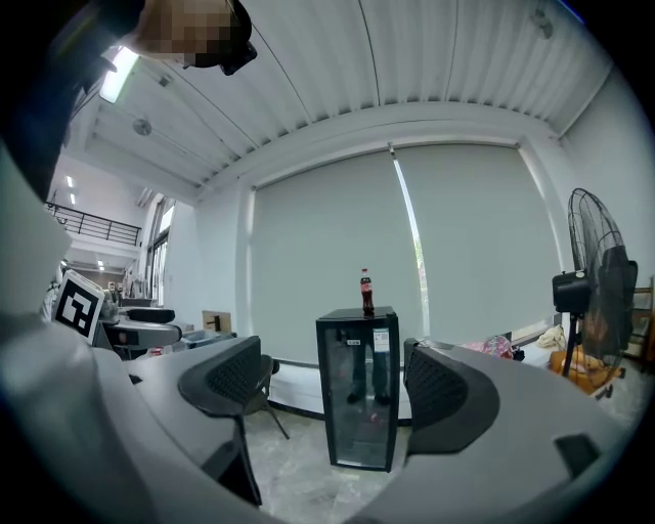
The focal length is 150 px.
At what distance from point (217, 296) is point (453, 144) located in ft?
9.740

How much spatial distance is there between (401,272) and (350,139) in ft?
4.315

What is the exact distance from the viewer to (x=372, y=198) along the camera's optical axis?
1.269 metres

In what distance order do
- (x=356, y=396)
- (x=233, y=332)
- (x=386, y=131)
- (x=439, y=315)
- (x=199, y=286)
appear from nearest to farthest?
(x=356, y=396)
(x=439, y=315)
(x=386, y=131)
(x=233, y=332)
(x=199, y=286)

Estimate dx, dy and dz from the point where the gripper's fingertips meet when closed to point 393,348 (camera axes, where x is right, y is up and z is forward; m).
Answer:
(0.273, -0.294, 0.456)

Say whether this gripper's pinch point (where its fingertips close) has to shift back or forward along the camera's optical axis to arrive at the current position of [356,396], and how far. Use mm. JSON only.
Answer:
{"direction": "forward", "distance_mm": 471}

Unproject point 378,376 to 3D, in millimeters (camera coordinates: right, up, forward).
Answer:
(212, -483, 564)

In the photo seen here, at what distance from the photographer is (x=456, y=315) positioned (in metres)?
0.958

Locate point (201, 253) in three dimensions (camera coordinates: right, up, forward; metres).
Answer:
(-1.662, 0.142, 1.672)

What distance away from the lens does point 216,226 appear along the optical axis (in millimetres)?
1619

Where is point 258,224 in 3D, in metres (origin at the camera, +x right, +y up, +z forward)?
(-0.798, 0.448, 1.631)

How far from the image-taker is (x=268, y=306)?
1.467m

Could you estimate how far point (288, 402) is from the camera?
1096 mm

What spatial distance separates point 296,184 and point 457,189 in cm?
157.2

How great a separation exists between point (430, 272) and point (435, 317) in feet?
1.151

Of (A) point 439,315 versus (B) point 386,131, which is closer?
(A) point 439,315

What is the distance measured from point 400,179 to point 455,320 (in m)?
1.269

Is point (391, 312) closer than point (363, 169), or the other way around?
point (391, 312)

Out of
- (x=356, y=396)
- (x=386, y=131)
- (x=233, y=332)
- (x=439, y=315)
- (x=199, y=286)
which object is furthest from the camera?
(x=199, y=286)

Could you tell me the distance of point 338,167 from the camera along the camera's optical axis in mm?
1409

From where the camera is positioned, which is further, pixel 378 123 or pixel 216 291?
pixel 216 291

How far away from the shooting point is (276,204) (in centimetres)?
158.3

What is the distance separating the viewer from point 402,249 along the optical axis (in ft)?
3.772

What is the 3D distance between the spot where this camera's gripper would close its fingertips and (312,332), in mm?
1322

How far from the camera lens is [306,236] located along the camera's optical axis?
141.9 centimetres

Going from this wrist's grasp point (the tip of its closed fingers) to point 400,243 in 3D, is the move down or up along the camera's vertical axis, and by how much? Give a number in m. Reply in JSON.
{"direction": "up", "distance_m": 0.221}

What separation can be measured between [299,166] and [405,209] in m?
1.177
